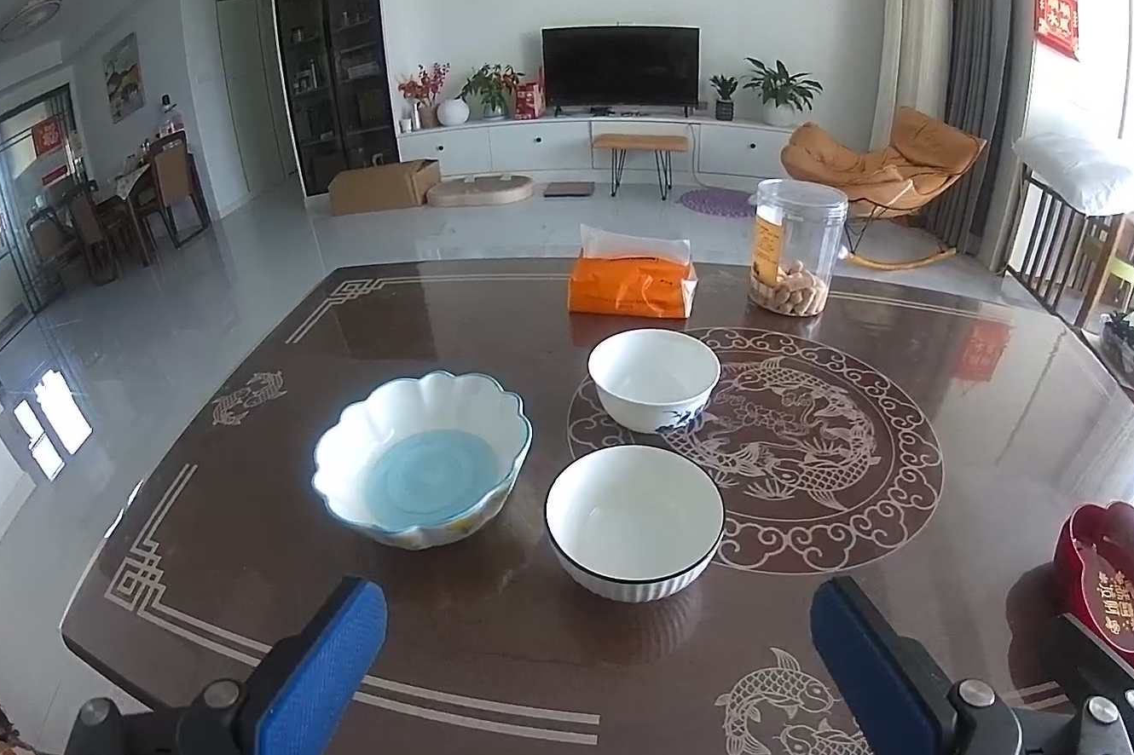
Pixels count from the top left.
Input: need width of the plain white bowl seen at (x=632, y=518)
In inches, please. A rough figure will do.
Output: 4 inches
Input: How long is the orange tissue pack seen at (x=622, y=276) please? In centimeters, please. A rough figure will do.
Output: 15 centimeters
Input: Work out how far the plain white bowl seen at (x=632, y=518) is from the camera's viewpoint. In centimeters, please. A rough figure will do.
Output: 36 centimeters
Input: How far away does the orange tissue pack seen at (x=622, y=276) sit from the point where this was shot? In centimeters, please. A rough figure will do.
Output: 60 centimeters
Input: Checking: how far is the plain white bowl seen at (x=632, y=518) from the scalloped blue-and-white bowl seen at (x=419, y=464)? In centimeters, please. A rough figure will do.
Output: 19 centimeters
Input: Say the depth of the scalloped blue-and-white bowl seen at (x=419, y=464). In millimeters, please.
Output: 429 millimeters
